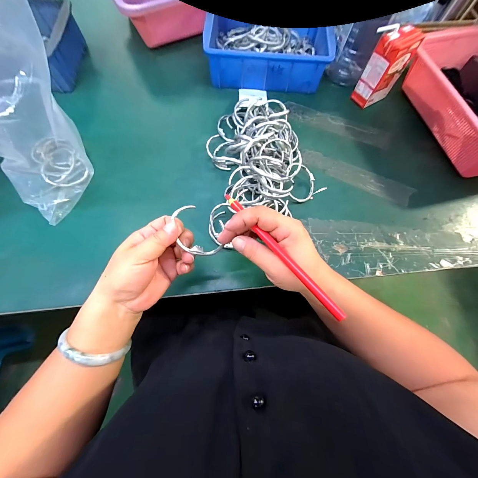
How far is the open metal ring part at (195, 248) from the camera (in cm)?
24.7
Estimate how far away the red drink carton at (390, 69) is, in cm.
39.9
